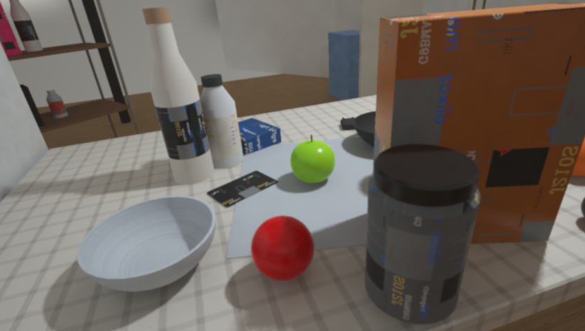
What's the distance from my viewpoint to the bottle located at (177, 103)?
A) 78.2 cm
B) 145.2 cm
C) 42.1 cm
D) 22.7 cm
Answer: C
What distance is the box located at (257, 135) from the camera at?
A) 104.1 cm
B) 15.4 cm
C) 29.1 cm
D) 55.1 cm
Answer: D
Seen from the camera, which is farther off, the card located at (241, 188) or the jar located at (419, 230)?
A) the jar
B) the card
Answer: B
